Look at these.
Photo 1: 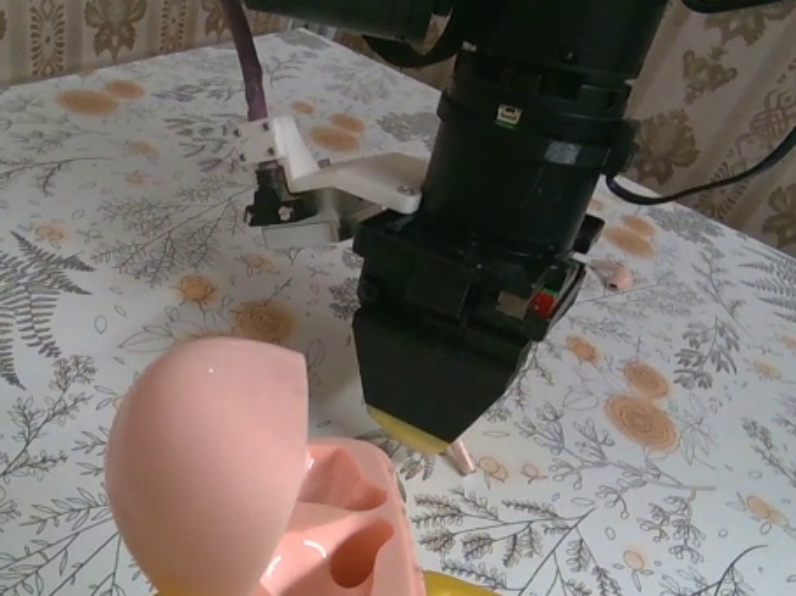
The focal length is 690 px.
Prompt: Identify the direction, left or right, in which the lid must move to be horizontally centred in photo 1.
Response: right

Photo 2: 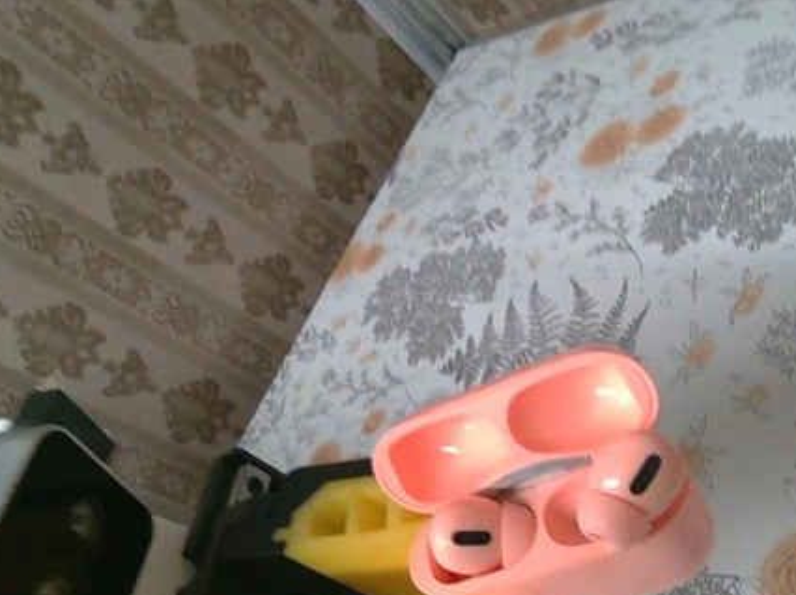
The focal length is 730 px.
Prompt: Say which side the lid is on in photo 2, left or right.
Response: right

